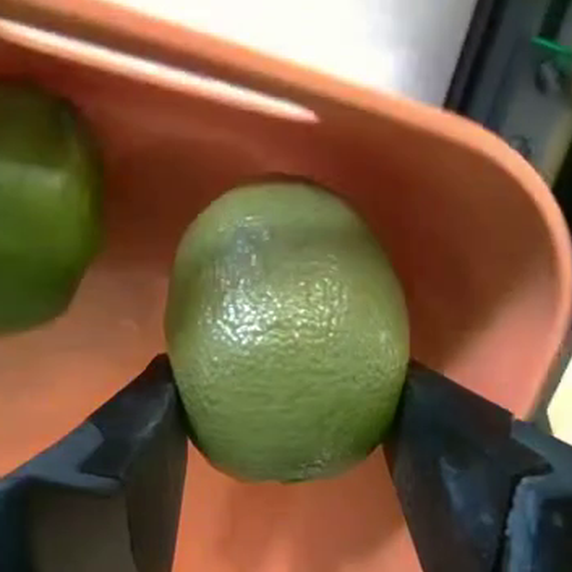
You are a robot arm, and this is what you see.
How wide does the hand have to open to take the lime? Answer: Approximately 41 mm
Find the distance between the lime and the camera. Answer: Approximately 81 mm
